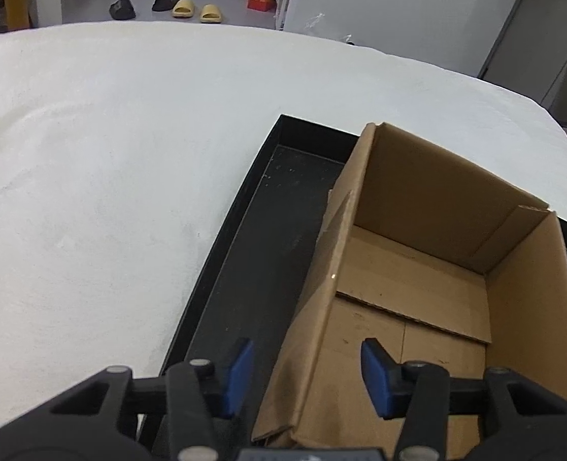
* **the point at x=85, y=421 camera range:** 6.3 cm
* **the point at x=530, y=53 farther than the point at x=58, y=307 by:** 92.1 cm
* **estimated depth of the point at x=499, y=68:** 135.9 cm
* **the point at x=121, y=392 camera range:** 7.9 cm
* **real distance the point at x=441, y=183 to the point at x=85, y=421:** 23.3 cm
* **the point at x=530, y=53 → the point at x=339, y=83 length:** 122.4 cm
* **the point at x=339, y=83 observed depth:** 47.2 cm
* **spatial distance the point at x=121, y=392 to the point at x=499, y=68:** 178.0 cm
